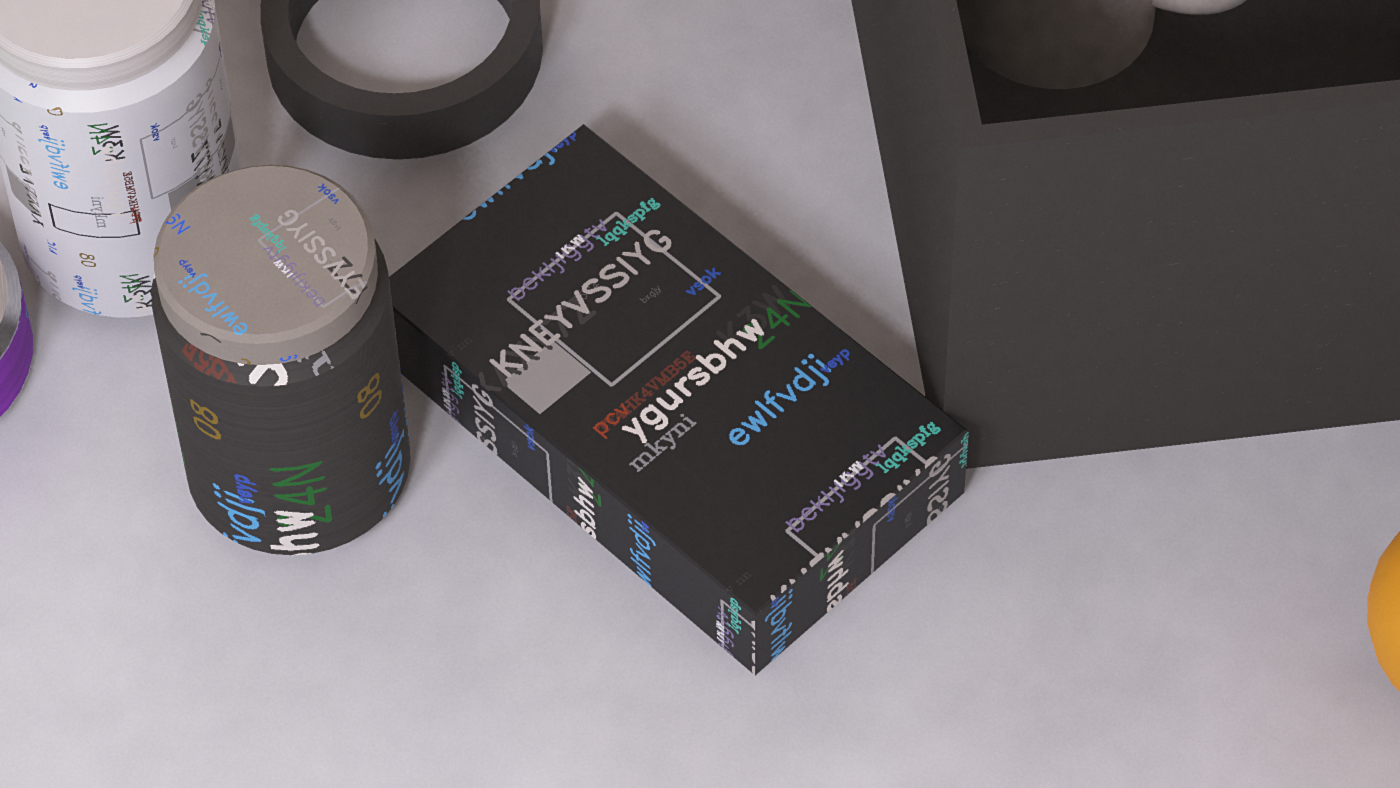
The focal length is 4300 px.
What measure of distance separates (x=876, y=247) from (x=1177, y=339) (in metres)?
0.135

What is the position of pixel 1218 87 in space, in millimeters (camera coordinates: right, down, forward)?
(176, -104, 1459)

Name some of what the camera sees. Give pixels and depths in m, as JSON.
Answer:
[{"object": "box", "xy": [673, 397], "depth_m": 1.349}]

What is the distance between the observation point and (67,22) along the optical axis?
1312 millimetres

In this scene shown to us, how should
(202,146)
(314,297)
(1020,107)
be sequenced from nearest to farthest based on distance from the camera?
1. (314,297)
2. (202,146)
3. (1020,107)

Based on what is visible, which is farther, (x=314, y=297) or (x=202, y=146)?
(x=202, y=146)

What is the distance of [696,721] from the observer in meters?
1.326

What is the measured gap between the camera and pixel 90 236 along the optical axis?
1371 millimetres

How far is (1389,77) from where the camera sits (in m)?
1.461

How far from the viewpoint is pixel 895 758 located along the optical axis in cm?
131.8

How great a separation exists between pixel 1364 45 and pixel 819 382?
0.251 metres

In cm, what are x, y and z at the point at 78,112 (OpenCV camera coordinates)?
(-19.1, -8.6, 131.8)

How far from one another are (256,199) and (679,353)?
0.495 ft

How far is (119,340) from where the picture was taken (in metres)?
1.410

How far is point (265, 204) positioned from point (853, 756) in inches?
9.70

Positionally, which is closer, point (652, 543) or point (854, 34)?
point (652, 543)

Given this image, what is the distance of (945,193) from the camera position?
128.1 cm

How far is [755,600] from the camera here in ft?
4.289
